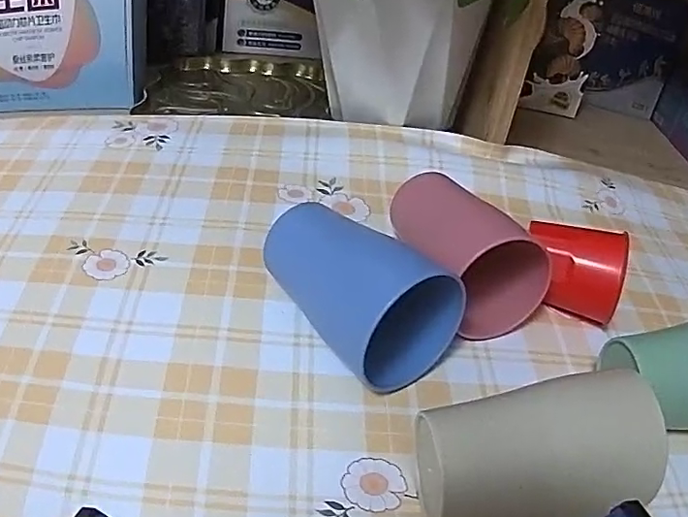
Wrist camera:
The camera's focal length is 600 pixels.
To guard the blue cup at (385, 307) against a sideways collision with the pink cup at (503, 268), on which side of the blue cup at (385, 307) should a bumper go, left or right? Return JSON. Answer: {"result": "right"}
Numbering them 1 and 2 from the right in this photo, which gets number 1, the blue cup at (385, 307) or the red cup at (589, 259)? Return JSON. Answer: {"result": "the red cup"}
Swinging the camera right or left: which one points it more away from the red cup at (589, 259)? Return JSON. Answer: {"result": "left"}
